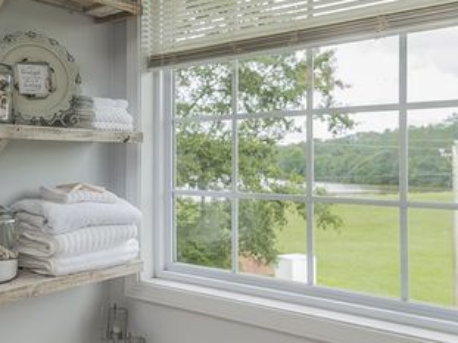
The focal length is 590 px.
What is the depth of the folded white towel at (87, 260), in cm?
173.2
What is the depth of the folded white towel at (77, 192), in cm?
181.8
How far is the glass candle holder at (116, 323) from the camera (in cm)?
209.2
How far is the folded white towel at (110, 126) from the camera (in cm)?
191.8
